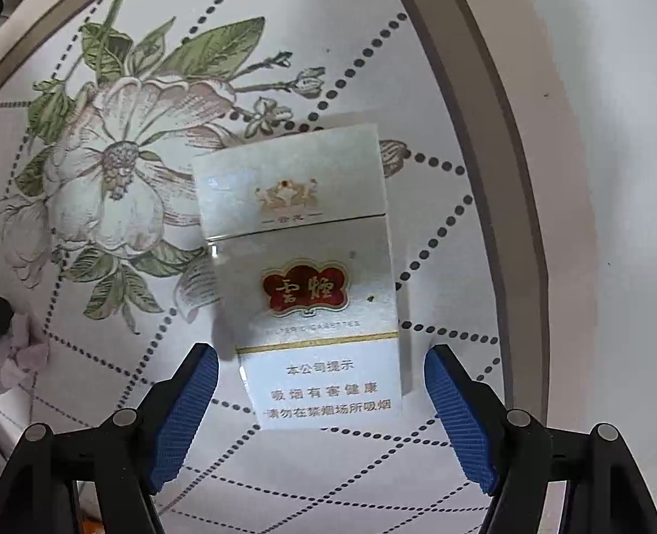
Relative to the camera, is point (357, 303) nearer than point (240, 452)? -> yes
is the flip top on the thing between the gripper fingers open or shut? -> the flip top is shut.
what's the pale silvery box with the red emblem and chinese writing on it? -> a pack of cigarettes
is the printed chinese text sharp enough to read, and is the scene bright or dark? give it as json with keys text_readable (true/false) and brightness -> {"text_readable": true, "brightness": "bright"}
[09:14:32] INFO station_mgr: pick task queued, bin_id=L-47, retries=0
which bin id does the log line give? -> the log line gives bin id L-47.
